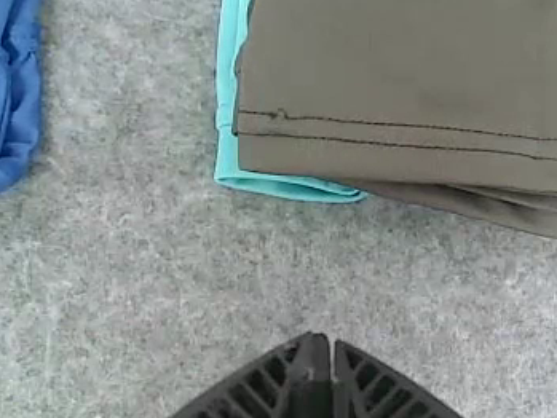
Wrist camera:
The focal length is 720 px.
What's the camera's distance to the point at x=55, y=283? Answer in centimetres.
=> 25.5 centimetres
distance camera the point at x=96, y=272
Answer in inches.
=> 10.1 inches
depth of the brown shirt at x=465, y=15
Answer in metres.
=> 0.236 metres
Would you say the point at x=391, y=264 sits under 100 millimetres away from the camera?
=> no
